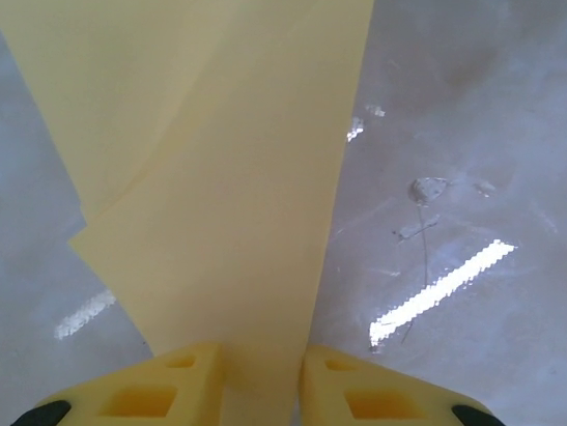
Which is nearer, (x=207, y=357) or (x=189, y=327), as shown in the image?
(x=207, y=357)

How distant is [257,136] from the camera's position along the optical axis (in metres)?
0.10

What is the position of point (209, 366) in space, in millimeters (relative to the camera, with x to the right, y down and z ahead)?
(-14, 29, 77)

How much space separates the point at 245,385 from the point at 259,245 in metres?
0.04

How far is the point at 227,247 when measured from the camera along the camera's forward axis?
105mm

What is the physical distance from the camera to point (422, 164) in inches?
4.19

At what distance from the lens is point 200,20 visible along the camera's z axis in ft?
0.33

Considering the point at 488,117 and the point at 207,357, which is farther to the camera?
the point at 488,117

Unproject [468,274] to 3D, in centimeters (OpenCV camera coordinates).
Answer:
(4.8, 1.6, 10.8)

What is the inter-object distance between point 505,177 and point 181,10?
93 mm

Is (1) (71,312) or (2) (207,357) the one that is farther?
(1) (71,312)

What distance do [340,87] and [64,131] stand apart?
0.07 meters

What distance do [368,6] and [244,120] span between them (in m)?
0.04

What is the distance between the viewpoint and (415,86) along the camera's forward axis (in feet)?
0.34

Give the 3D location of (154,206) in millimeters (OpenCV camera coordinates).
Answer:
(-33, -2, 103)

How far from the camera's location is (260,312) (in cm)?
10.6

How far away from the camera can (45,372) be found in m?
0.11

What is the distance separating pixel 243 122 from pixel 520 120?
71mm

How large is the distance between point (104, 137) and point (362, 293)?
0.08 metres

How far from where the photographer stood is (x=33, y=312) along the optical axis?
0.346 ft

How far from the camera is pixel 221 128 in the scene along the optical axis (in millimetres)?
103
